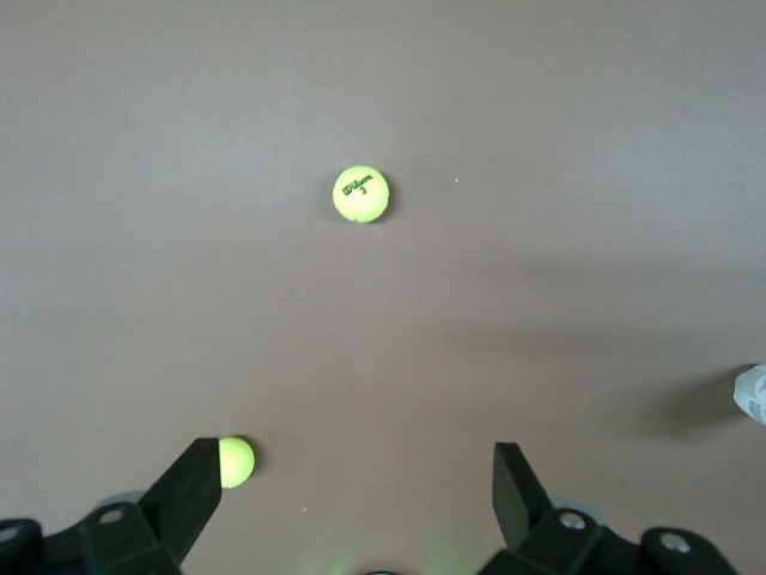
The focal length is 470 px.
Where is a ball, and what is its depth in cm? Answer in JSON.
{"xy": [360, 192], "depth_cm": 54.9}
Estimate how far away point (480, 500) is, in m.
0.68
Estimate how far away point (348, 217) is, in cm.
57.8
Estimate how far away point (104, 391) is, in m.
0.69
